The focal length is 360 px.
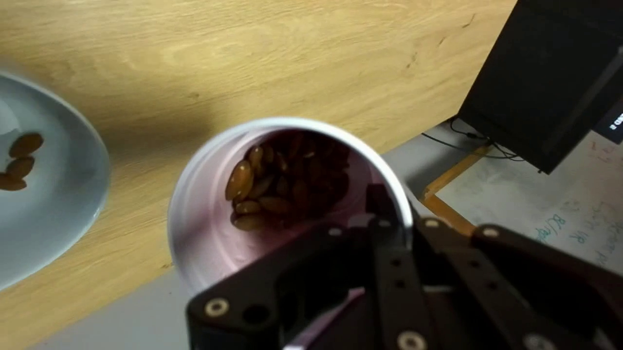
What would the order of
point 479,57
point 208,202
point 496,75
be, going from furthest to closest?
point 496,75 > point 479,57 > point 208,202

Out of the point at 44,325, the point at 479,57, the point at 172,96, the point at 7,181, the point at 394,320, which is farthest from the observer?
the point at 479,57

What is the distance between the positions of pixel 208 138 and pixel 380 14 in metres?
0.27

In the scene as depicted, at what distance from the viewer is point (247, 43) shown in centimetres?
33.8

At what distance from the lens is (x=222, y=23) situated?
30.8 cm

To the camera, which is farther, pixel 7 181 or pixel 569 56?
pixel 569 56

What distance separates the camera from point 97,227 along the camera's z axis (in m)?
0.35

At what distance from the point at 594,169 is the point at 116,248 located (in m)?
1.73

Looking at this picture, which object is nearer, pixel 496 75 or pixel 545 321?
pixel 545 321

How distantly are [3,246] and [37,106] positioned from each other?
0.11 m

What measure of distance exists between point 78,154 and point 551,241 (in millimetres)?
1335

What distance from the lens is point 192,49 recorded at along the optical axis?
0.30m

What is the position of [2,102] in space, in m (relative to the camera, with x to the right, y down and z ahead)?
(-0.201, -0.047, 0.231)

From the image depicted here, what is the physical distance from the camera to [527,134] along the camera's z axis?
3.128 feet

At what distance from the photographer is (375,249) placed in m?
0.10

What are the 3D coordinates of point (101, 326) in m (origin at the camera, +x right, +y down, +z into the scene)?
(-0.273, 0.194, 0.458)

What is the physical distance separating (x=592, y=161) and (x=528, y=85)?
924 mm

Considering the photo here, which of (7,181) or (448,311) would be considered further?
(7,181)

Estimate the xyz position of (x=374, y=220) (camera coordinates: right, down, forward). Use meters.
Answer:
(0.022, 0.016, 0.130)

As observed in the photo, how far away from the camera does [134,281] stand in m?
0.45

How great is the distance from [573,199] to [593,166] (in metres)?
0.28

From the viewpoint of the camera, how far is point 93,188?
25.3 cm

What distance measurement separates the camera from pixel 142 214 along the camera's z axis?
384mm
